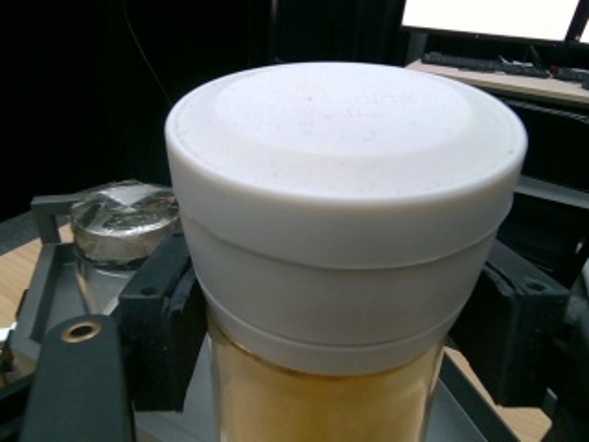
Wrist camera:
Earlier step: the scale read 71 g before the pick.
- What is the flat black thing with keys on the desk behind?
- It is a computer keyboard.
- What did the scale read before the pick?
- 71 g
- What is the range offset of point column 144, row 164 behind the white-lidded jar at column 348, row 185? A rough figure will do. Write numbers in words.
- One thousand three hundred ninety-two millimetres
- Give me the direct distance from the white-lidded jar at column 348, row 185 to point column 582, row 210. A rough figure will do. Write numbers in words.
- One thousand four hundred eighteen millimetres
- What distance is point column 4, row 262 from the camera at? A rough figure will do. Write numbers in words.
- Four hundred four millimetres
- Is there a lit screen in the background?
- Yes, part of a bright screen shows at the top right.
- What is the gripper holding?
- It is holding a jar with a white lid and amber-coloured contents.
